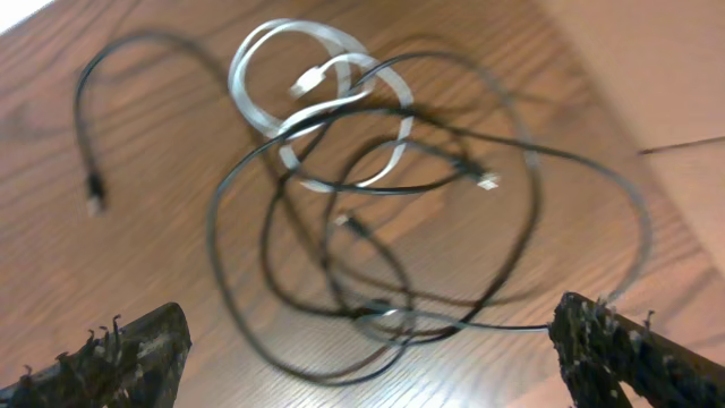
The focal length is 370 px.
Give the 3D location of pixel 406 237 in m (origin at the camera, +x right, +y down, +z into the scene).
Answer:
(0.042, 0.031, 0.332)

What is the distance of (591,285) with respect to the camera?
0.33 metres

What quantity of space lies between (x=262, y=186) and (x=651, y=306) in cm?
37.2

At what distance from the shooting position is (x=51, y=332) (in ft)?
1.07

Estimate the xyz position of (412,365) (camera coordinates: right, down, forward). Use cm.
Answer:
(4.8, 14.6, 33.0)

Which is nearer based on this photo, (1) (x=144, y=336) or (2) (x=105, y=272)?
(1) (x=144, y=336)

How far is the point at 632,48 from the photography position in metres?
0.32

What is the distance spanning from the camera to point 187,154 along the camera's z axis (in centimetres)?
33.0

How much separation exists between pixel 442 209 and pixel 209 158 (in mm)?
215

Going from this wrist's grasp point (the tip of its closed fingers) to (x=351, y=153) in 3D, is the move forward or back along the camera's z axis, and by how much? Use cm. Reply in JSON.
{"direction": "forward", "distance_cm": 23.7}

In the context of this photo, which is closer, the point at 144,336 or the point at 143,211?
the point at 144,336

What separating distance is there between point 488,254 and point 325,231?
0.488ft

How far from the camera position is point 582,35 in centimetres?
32.8

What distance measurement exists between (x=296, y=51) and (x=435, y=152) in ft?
0.51

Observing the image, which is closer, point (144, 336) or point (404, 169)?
point (144, 336)

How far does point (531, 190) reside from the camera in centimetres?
33.4

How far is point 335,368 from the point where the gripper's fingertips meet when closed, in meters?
0.26

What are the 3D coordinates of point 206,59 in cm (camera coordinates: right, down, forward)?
(-13.8, -13.0, 33.1)

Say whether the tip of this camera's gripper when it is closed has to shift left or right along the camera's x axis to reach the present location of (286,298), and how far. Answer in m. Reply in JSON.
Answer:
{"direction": "left", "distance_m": 0.065}

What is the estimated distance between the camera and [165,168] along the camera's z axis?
0.33m

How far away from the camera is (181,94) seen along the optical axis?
0.33m

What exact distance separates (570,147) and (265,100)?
28.1 cm

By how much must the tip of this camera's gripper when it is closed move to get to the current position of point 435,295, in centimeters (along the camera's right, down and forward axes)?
(6.9, 4.9, 23.6)

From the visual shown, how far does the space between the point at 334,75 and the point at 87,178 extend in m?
0.24

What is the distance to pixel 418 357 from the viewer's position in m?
0.33
